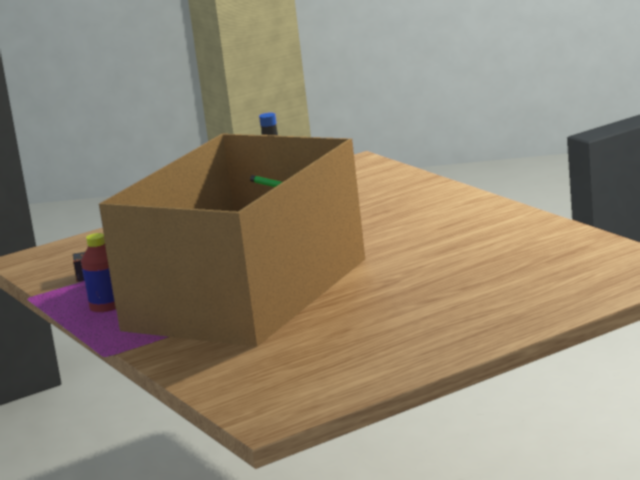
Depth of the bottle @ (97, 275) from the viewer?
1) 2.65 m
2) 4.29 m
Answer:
1
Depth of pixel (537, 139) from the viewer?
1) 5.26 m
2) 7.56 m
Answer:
1
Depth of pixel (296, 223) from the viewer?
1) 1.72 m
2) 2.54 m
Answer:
2
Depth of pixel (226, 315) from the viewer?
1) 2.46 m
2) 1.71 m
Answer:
1
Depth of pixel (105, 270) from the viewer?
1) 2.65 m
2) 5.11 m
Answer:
1
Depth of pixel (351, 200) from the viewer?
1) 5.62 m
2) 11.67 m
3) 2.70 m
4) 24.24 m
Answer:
3
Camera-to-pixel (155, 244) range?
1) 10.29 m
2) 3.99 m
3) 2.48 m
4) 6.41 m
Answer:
3
